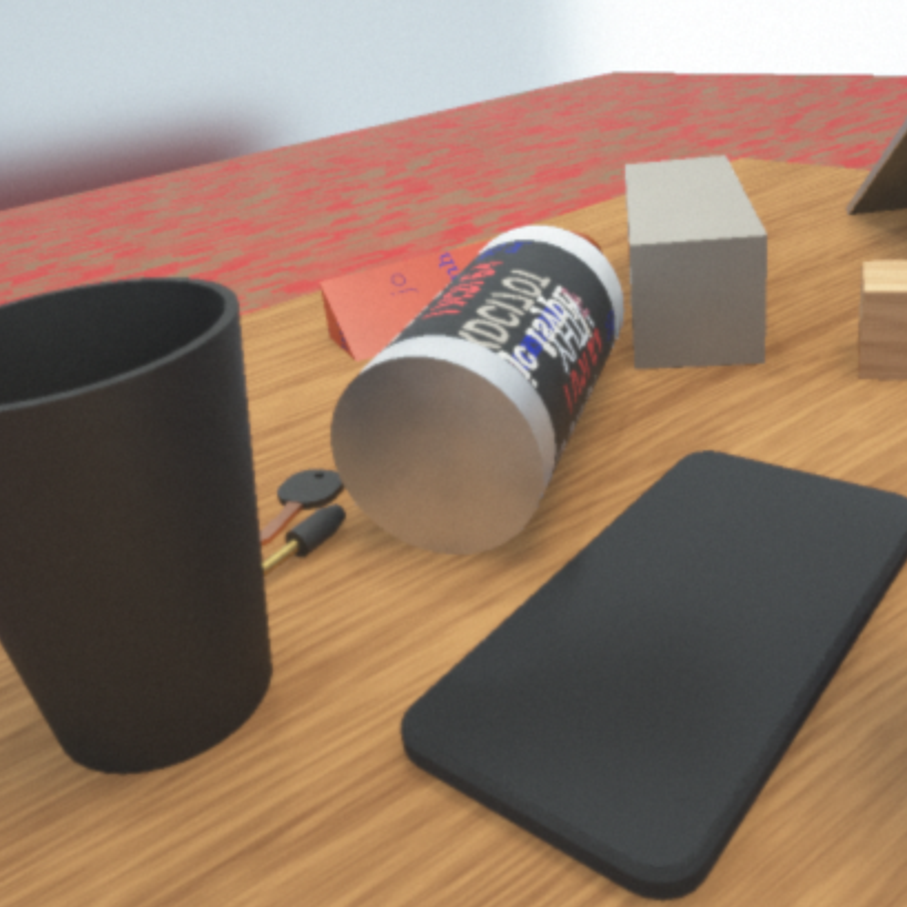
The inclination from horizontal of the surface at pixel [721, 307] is 90 degrees.
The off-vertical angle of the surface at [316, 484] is 89 degrees.
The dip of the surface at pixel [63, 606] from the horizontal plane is 83 degrees.
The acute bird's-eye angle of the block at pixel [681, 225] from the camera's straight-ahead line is 12 degrees.
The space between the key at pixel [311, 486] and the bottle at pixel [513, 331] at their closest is 2.6 cm.
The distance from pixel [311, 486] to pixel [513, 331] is 10.0 cm.
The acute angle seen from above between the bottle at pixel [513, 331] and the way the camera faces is 23 degrees.
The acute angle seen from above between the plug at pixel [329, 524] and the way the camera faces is 38 degrees.
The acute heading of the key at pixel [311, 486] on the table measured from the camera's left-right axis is 68 degrees.
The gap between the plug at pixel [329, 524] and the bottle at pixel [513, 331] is 1.4 cm.
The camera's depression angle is 28 degrees.
